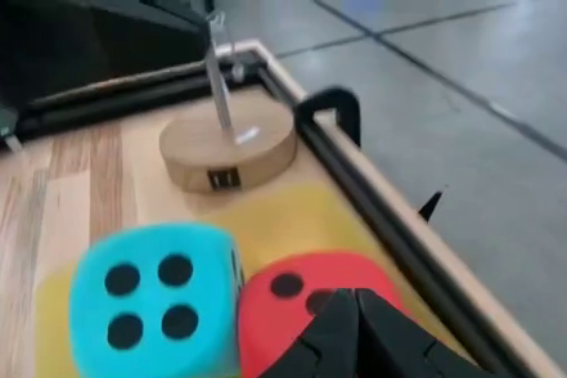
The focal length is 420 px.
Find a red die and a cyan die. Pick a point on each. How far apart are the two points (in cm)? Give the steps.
Red die: pixel (286, 293), depth: about 20.4 cm
Cyan die: pixel (157, 275), depth: about 20.4 cm
Offset across the image: about 6.4 cm
Depth offset = 20.4 - 20.4 = 0.0 cm
Total distance = sqrt(offset across the image^2 + depth offset^2) = sqrt(6.4^2 + 0.0^2) = 6.4 cm
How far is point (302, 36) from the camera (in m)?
3.121
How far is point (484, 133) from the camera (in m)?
1.989
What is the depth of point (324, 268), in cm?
21.5
